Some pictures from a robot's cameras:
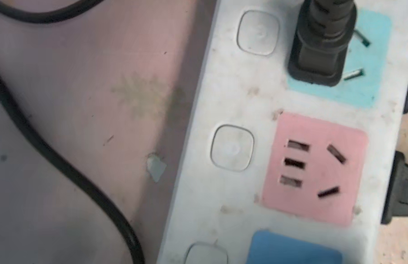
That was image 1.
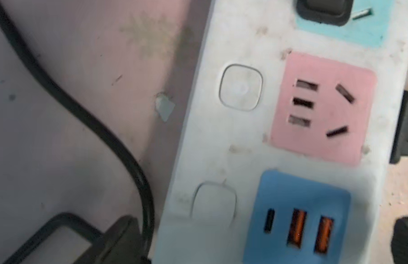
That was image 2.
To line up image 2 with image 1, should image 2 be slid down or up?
Down.
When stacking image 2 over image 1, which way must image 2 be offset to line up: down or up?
Down.
